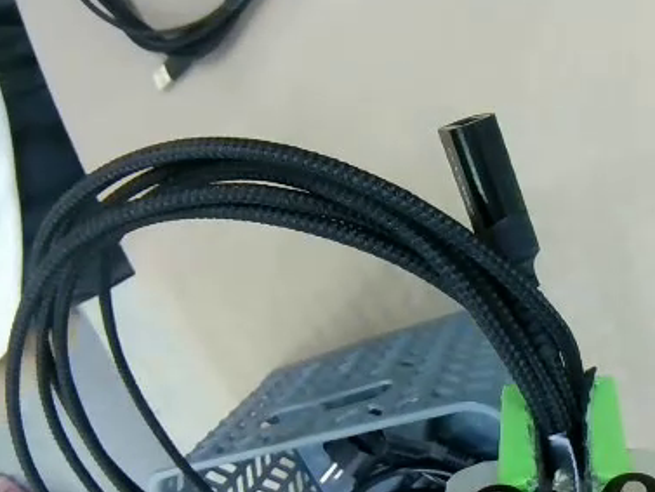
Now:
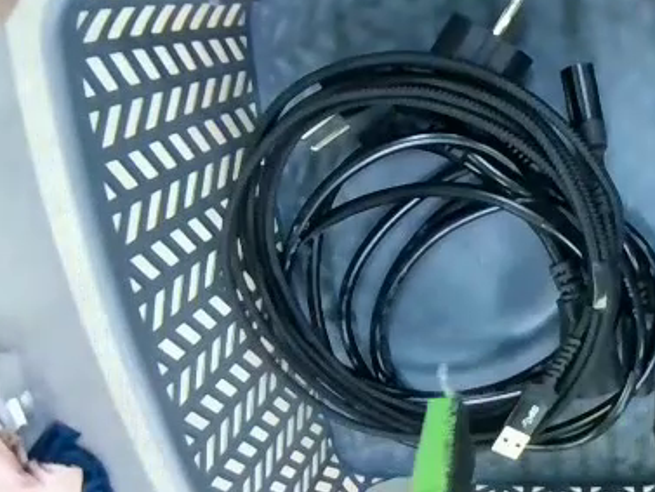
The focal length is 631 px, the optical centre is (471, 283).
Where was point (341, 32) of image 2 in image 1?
hidden
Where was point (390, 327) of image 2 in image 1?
out of view
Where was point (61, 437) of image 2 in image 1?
out of view
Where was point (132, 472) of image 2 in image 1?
out of view
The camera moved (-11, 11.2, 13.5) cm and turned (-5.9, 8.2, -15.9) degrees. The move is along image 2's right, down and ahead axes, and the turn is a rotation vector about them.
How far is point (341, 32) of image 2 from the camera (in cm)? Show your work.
In image 1: hidden, so can't triangulate
Depth by eye ≈ 26.2 cm
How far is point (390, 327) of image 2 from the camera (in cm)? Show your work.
In image 1: out of view, so can't triangulate
Depth by eye ≈ 32.5 cm
